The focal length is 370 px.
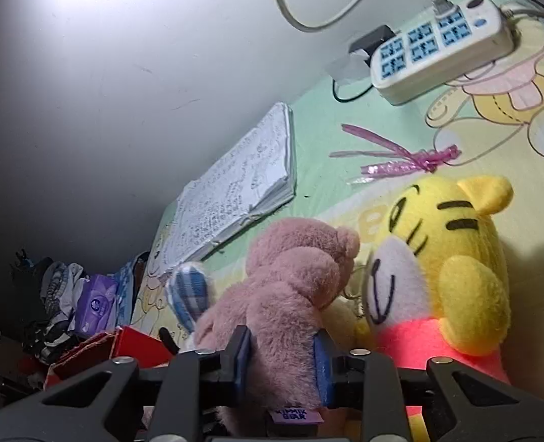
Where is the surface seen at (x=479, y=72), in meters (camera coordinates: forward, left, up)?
(0.312, -0.204, 0.151)

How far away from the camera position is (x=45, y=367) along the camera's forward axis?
100.7 centimetres

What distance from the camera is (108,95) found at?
59.5 cm

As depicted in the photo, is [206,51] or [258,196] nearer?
[258,196]

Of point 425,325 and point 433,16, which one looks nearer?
point 425,325

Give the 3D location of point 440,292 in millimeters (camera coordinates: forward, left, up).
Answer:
(155, -76, -32)

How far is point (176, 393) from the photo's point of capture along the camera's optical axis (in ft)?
0.236

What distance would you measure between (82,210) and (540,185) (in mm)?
909

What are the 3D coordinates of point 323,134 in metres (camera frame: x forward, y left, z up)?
(0.470, -0.065, 0.111)

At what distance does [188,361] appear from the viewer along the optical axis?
0.089 metres

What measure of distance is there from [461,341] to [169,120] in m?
0.602

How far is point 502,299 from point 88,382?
157mm

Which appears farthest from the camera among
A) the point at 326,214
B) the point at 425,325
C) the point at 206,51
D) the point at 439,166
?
the point at 206,51

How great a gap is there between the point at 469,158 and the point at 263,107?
39.1 centimetres

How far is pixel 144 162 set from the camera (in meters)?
0.715

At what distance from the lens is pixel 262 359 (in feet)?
0.382

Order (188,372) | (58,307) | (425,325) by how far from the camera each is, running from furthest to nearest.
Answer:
(58,307), (425,325), (188,372)

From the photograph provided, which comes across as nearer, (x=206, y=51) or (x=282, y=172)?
(x=282, y=172)

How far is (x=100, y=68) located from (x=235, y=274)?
419 mm

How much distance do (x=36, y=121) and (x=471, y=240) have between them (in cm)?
77.5

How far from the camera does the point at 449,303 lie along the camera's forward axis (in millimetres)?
149

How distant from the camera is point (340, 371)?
94 mm

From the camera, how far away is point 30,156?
2.336 ft
